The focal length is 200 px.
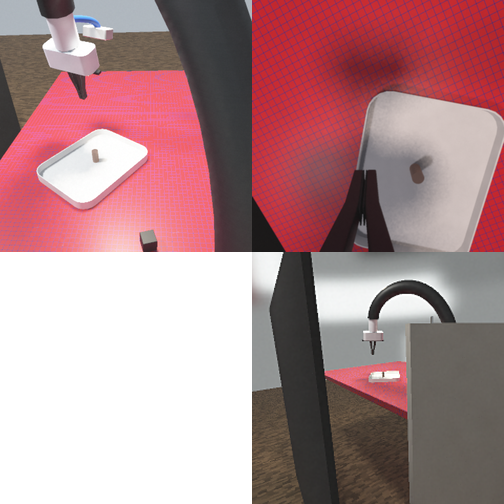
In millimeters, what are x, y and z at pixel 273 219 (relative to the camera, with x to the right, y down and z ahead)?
(-166, 148, 310)

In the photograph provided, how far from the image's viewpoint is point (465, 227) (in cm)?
29.1

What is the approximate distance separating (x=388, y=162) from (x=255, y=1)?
27.9 centimetres

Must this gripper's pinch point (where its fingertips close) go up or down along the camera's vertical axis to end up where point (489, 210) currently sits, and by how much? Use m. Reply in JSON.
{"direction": "down", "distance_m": 0.089}

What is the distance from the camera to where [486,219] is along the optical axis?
290 millimetres

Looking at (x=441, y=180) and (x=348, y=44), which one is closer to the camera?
(x=348, y=44)

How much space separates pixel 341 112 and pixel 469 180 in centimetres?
20.6

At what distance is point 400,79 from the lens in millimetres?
262

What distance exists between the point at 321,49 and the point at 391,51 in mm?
93

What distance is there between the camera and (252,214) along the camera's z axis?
1.927 ft

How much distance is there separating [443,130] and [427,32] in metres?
0.130

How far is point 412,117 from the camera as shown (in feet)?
0.877

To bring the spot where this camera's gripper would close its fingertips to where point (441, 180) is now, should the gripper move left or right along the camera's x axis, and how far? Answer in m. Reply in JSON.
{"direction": "right", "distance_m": 0.099}

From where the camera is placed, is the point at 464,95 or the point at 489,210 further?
the point at 489,210

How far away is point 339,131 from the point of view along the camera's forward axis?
0.918 ft

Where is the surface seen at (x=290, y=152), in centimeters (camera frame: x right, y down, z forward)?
(-12.9, 3.9, 28.9)

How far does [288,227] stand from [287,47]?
10.77 inches

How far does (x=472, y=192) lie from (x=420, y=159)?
0.295 ft

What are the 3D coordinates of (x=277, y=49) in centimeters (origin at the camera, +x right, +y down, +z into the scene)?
(-13.6, -10.3, 26.5)

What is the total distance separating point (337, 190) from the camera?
296mm

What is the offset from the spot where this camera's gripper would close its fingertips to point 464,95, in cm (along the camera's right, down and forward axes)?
(12.4, -7.7, 12.6)

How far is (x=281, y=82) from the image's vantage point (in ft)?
0.892

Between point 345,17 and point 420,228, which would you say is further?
point 420,228

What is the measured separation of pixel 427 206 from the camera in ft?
0.946

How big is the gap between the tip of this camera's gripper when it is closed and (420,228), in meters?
0.213
